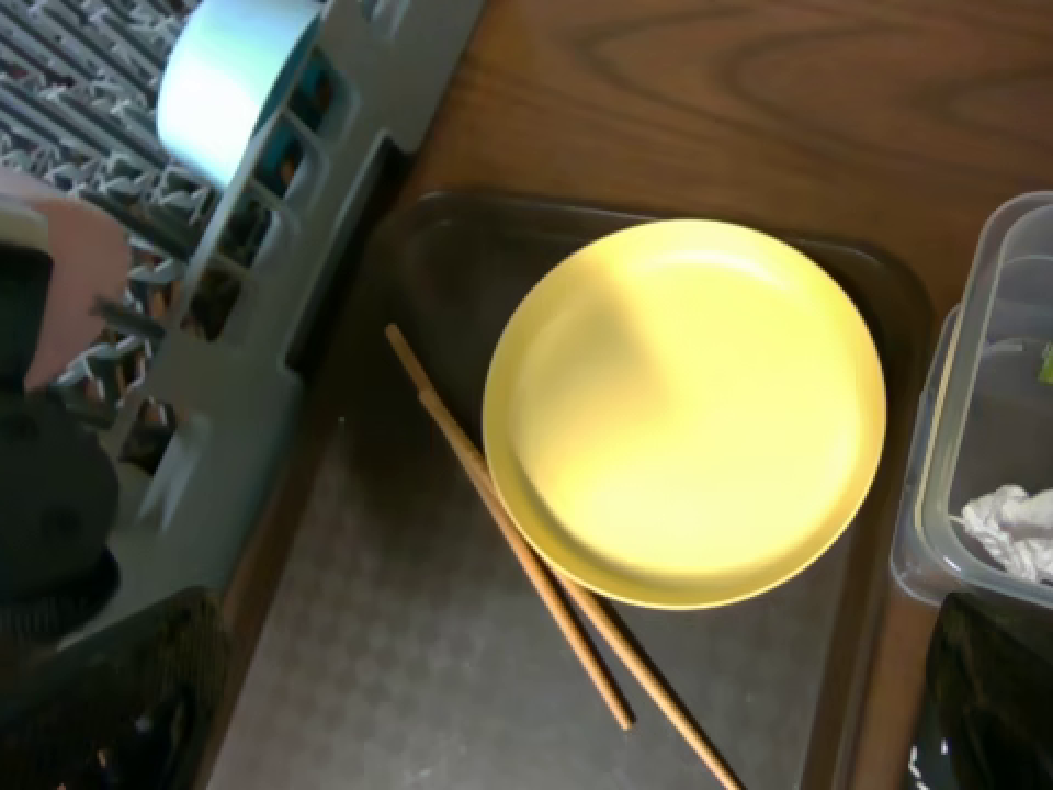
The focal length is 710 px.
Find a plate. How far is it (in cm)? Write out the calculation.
Pixel: (685, 398)
Endpoints: (483, 413), (885, 413)
Span in the image = 885 - 483 = 402 px
Physical span ~ 18.7 cm
Distance from the camera = focal length * physical span / span in the image = 710 * 18.7 / 402 = 33.0 cm
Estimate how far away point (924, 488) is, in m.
0.225
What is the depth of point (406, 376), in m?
0.391
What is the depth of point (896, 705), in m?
0.290
